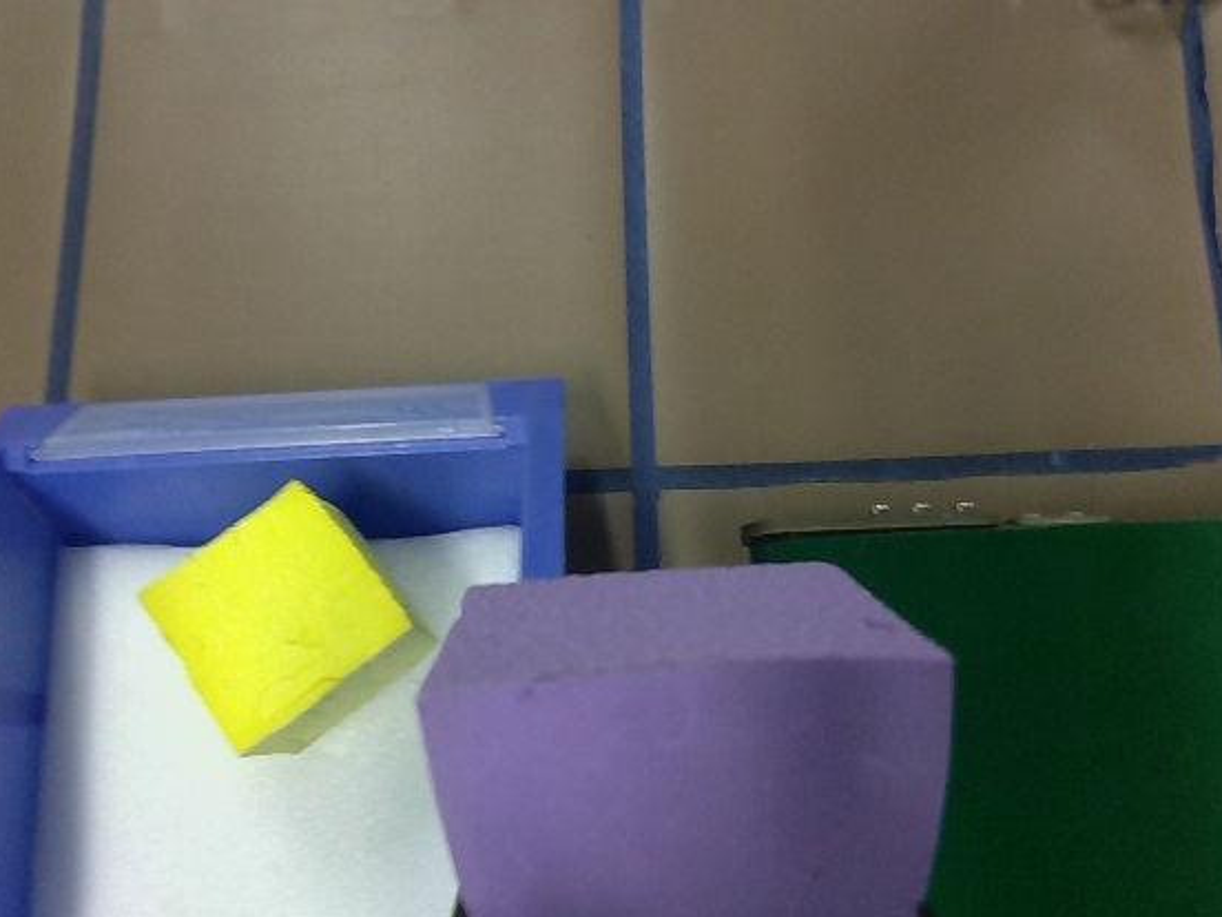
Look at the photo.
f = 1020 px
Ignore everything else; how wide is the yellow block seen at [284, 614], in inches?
2.5
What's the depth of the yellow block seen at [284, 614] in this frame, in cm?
30.5
